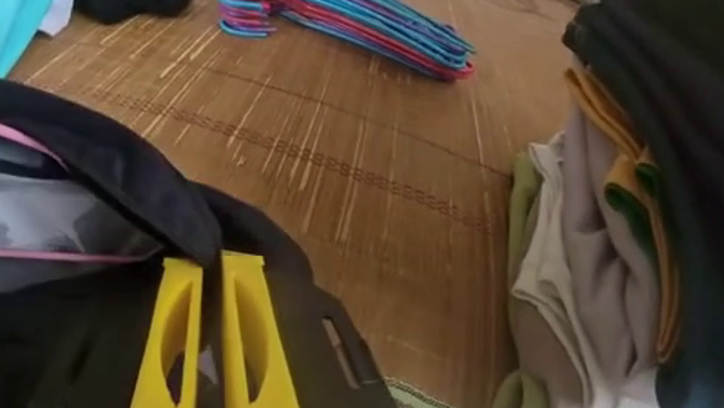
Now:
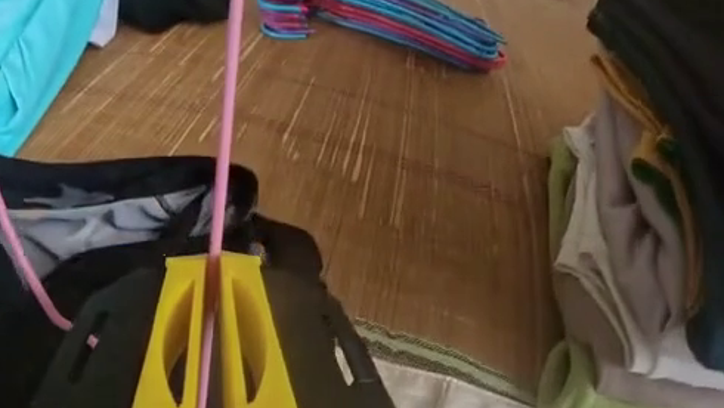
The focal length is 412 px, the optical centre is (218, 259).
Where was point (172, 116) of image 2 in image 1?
[114, 112]
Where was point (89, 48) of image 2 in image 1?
[38, 36]
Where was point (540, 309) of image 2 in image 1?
[493, 336]
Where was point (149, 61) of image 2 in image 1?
[99, 53]
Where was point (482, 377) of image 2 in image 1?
out of view
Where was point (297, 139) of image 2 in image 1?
[244, 143]
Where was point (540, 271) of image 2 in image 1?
[495, 296]
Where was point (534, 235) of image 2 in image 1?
[491, 256]
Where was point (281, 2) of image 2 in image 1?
out of view
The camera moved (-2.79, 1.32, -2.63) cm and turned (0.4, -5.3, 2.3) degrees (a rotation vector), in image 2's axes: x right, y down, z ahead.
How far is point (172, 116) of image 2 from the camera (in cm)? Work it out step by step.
Same point in image 1: (114, 112)
Lens distortion: too large to triangulate
Depth ≈ 48.1 cm
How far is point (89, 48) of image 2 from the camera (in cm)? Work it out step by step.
Same point in image 1: (38, 36)
Lens distortion: too large to triangulate
Depth ≈ 60.4 cm
